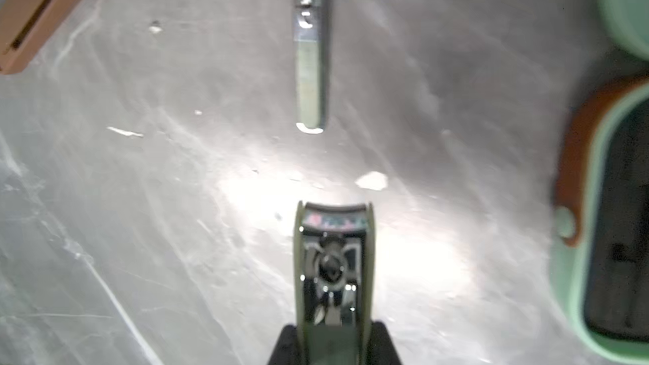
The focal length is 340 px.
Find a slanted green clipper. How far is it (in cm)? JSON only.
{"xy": [327, 292], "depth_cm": 7.5}
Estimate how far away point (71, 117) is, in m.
0.171
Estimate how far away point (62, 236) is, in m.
0.187
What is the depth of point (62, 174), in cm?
17.9
